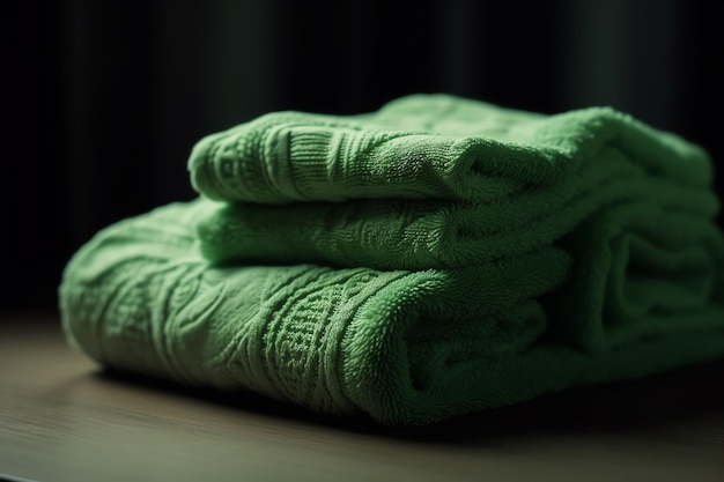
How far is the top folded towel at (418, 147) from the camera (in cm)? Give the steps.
Opposite edges: (187, 157), (704, 151)
Physical size ~ 32.1 cm
Apparent size = sqrt((704 - 187)**2 + (157 - 151)**2) = 517 px
Focal length ~ 1730 px
Depth = focal length * physical size / apparent size = 1730 * 32.1 / 517 = 107.4 cm
